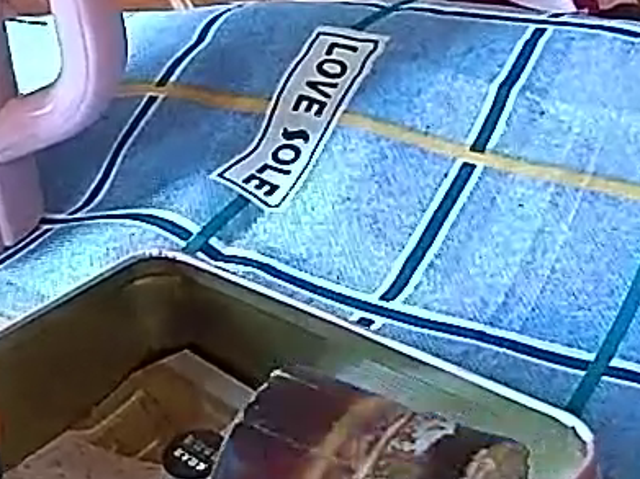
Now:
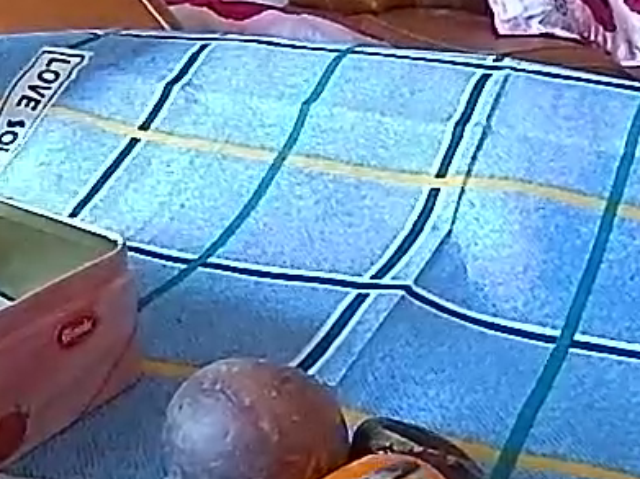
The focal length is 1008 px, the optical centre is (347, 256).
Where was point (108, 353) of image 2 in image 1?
out of view
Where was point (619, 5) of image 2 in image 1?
out of view
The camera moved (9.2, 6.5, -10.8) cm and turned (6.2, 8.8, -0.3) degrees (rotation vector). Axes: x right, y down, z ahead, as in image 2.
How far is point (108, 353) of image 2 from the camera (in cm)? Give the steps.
Same point in image 1: out of view, so can't triangulate
Depth by eye ≈ 31.1 cm
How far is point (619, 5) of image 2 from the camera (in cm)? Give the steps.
Same point in image 1: out of view, so can't triangulate
Depth by eye ≈ 242.7 cm
